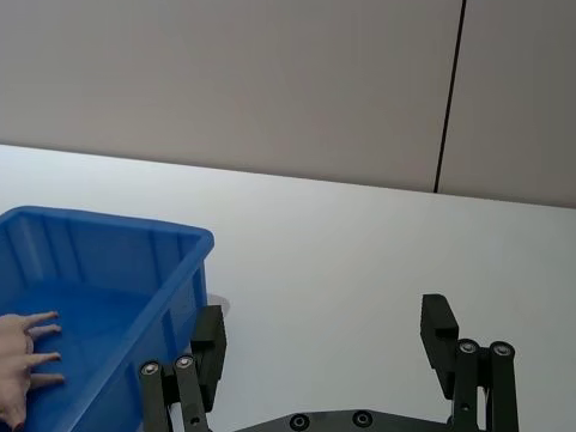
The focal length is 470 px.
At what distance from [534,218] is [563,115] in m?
0.12

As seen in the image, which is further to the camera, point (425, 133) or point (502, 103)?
point (425, 133)

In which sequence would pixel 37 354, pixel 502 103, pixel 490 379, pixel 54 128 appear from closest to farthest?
pixel 490 379 < pixel 37 354 < pixel 502 103 < pixel 54 128

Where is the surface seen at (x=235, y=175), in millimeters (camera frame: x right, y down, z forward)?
(-65, -51, 591)

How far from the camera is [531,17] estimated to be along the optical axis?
44.7cm

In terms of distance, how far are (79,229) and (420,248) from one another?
12.10 inches

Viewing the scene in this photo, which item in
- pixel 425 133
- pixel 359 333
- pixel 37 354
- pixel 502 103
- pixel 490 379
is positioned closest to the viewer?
pixel 490 379

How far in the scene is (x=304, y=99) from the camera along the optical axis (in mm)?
550

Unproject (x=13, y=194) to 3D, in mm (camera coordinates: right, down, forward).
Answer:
(-316, -25, 555)

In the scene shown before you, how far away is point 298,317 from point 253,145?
276 mm

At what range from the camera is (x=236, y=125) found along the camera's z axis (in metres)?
0.58

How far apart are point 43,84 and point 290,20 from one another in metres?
0.34

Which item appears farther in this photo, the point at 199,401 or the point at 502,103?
the point at 502,103

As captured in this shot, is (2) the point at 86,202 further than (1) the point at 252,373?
Yes

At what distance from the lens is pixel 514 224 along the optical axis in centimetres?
48.7

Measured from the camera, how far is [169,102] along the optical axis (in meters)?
0.59

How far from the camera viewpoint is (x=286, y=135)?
1.897ft

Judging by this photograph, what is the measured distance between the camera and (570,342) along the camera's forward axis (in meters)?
0.36

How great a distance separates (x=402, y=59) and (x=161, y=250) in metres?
0.32

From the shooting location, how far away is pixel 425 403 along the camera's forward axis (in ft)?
1.03

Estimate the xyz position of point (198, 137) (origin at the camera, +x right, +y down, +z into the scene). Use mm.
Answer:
(-114, -102, 605)

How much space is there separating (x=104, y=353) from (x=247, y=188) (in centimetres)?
26.5

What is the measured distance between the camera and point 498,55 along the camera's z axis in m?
0.47
